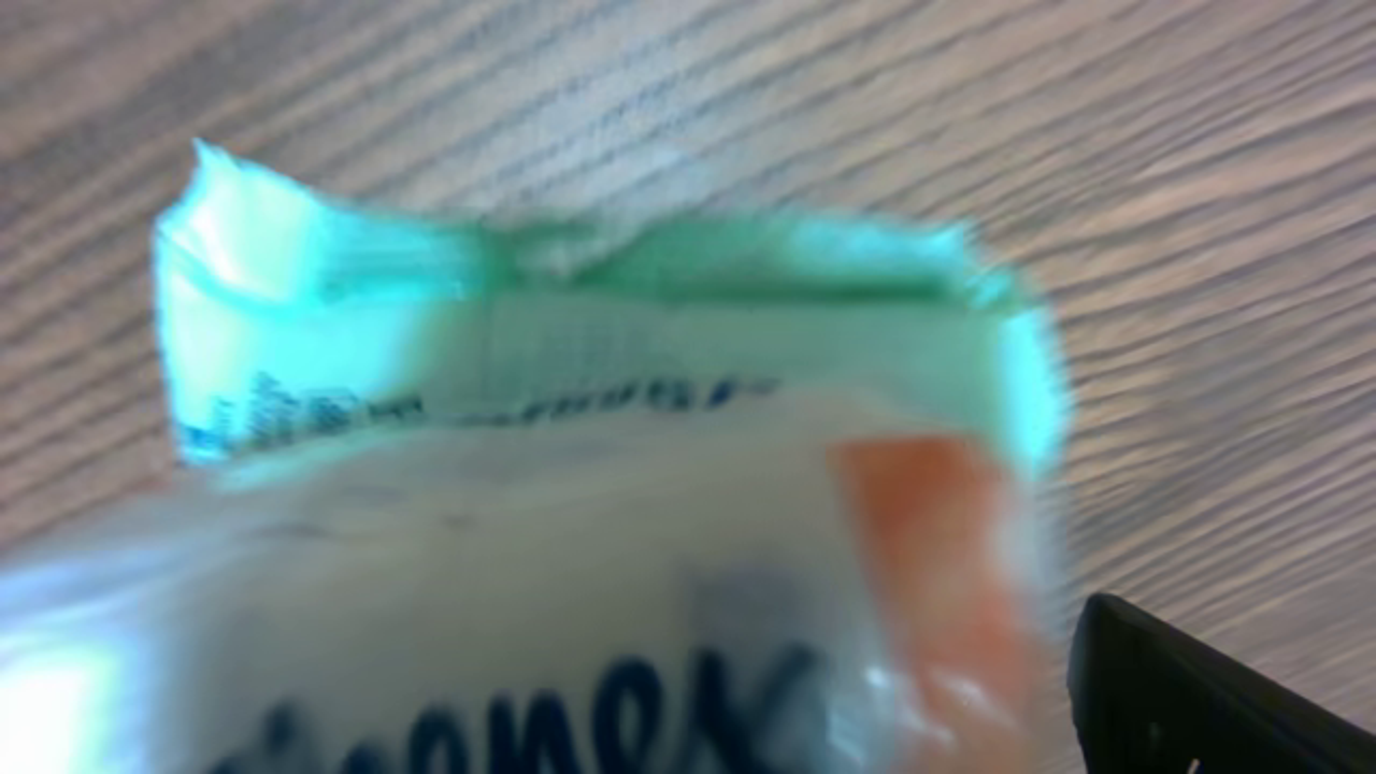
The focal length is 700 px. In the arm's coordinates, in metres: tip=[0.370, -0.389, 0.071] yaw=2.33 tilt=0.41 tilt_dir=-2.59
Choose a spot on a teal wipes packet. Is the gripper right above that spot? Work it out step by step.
Teal wipes packet: at (355, 319)
Where the gripper would land: (660, 516)
Gap right in the picture ≈ -0.068 m
Gap up in the picture ≈ 0.046 m
Picture right, in the arm's axes = (cos(yaw), sin(yaw)) = (cos(2.33), sin(2.33)) = (-0.688, 0.725)
Picture up, in the arm's axes = (-sin(yaw), cos(yaw)) = (-0.725, -0.688)
Move = gap right · picture right + gap up · picture up = -0.068 · (-0.688, 0.725) + 0.046 · (-0.725, -0.688) = (0.013, -0.081) m
Target = tip + move = (0.370, -0.389) + (0.013, -0.081) = (0.383, -0.470) m
Distance to move = √(0.013² + (-0.081)²) = 0.082 m
Lined up (within 0.02 m)? 0.082 ≥ 0.02, so no
